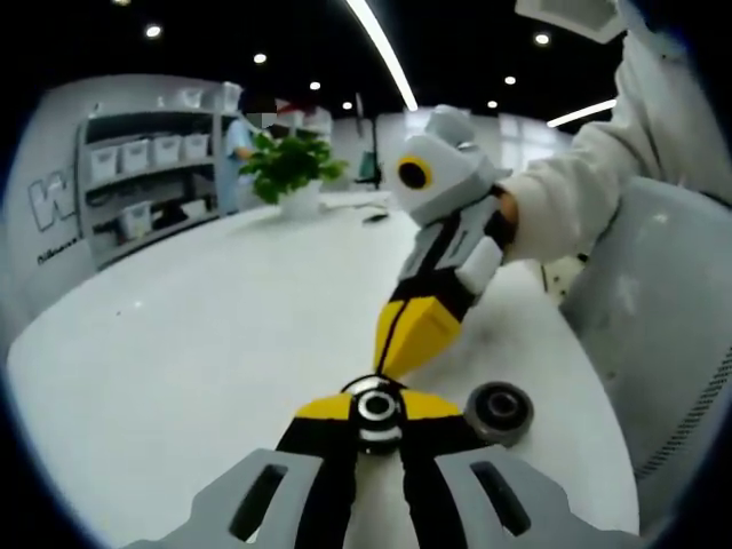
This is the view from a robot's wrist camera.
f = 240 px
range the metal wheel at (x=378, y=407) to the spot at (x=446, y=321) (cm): 5.8
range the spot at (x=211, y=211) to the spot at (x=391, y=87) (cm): 425.0
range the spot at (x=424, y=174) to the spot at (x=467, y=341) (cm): 13.8
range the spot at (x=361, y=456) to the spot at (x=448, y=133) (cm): 21.3
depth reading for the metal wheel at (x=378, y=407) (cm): 11.2
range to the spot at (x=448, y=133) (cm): 14.6
